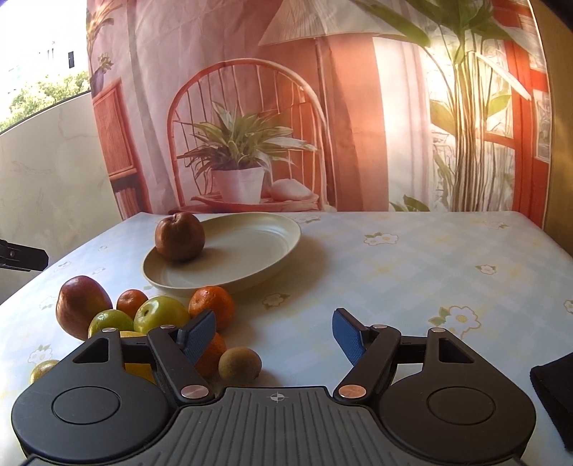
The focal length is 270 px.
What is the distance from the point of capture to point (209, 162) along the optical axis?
1.972 feet

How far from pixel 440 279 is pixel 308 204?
366 mm

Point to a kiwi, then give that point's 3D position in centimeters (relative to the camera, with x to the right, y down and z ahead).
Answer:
(240,364), at (-2.1, 7.0, 15.5)

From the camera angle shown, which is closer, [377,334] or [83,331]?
[377,334]

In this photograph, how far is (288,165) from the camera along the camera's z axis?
1.739 ft

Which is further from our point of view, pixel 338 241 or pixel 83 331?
pixel 338 241

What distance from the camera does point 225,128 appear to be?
0.539m

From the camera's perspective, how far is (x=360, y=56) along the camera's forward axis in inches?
14.78

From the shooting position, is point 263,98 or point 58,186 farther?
point 58,186

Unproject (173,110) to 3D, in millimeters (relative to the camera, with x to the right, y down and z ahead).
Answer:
(-250, -343, 559)

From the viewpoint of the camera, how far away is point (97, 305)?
196mm

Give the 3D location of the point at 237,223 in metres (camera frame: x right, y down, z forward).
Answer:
(-0.056, -0.041, 0.397)

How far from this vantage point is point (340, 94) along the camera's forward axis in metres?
0.427

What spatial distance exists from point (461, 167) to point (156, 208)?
77.9 cm

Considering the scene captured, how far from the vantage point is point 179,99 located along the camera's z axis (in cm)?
53.8

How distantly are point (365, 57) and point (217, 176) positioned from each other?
0.421m

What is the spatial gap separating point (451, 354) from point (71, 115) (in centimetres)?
122.9

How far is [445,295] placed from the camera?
20.1 centimetres
